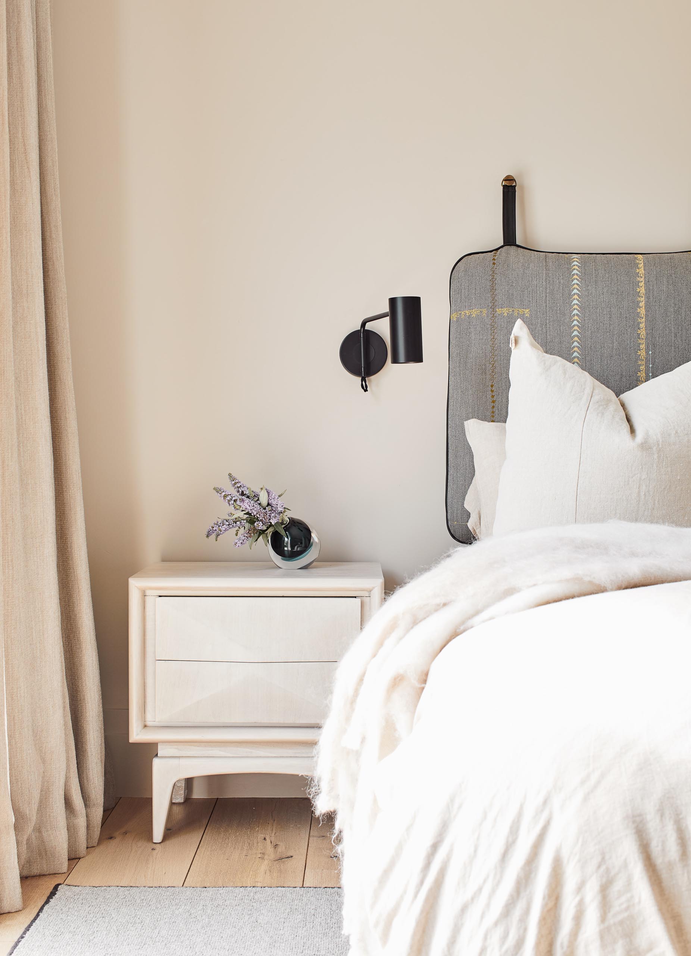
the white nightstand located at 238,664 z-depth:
2.07 m.
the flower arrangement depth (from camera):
2.18 m.
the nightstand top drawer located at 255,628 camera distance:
2.07 m.
